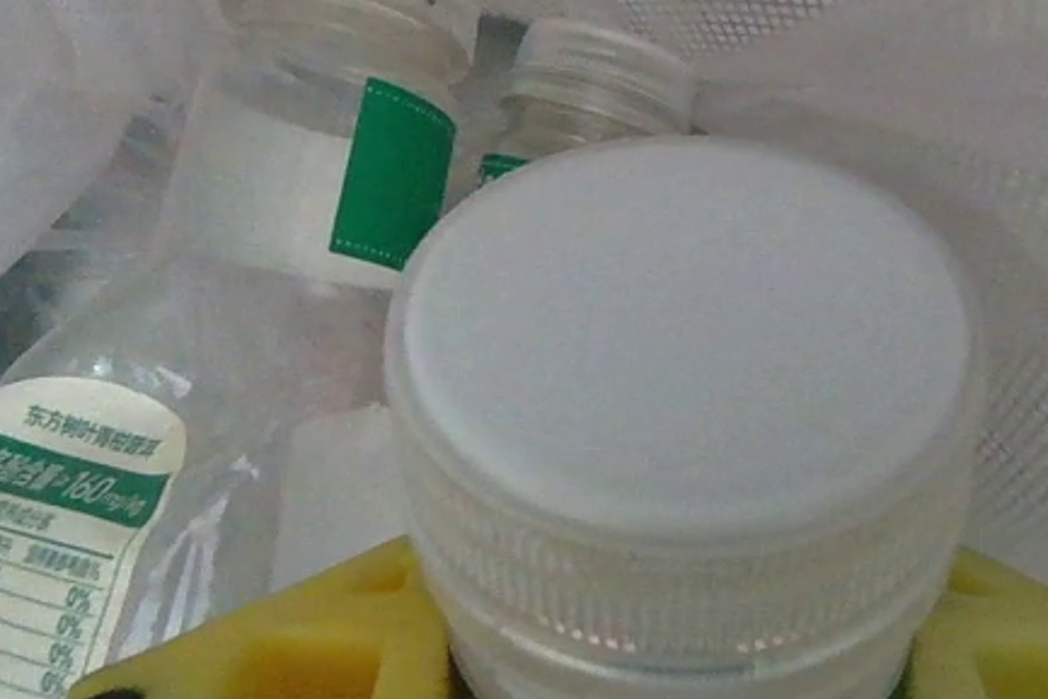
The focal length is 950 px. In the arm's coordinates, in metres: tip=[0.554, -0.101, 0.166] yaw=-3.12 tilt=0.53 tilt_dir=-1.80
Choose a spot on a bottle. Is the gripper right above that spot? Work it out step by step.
Bottle: at (683, 443)
Going straight down, the gripper lands at: (679, 588)
Error right in the image ≈ -0.006 m
Error up in the image ≈ 0.020 m
Image right, in the arm's axes = (cos(yaw), sin(yaw)) = (cos(-3.12), sin(-3.12)) = (-1.000, -0.022)
Image up, in the arm's axes = (-sin(yaw), cos(yaw)) = (0.022, -1.000)
Move = error right × image right + error up × image up = -0.006 × (-1.000, -0.022) + 0.020 × (0.022, -1.000) = (0.006, -0.020) m
Goal = tip + move = (0.554, -0.101) + (0.006, -0.020) = (0.560, -0.121) m
Length of the move = √(0.006² + (-0.020)²) = 0.021 m
Lined up (within 0.02 m)? 0.021 ≥ 0.02, so no
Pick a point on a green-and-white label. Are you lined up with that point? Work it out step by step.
Green-and-white label: at (71, 460)
Going straight down, the gripper lands at: (679, 588)
Error right in the image ≈ -0.076 m
Error up in the image ≈ 0.007 m
Image right, in the arm's axes = (cos(yaw), sin(yaw)) = (cos(-3.12), sin(-3.12)) = (-1.000, -0.022)
Image up, in the arm's axes = (-sin(yaw), cos(yaw)) = (0.022, -1.000)
Move = error right × image right + error up × image up = -0.076 × (-1.000, -0.022) + 0.007 × (0.022, -1.000) = (0.076, -0.005) m
Goal = tip + move = (0.554, -0.101) + (0.076, -0.005) = (0.630, -0.106) m
Length of the move = √(0.076² + (-0.005)²) = 0.076 m
Lined up (within 0.02 m)? 0.076 ≥ 0.02, so no
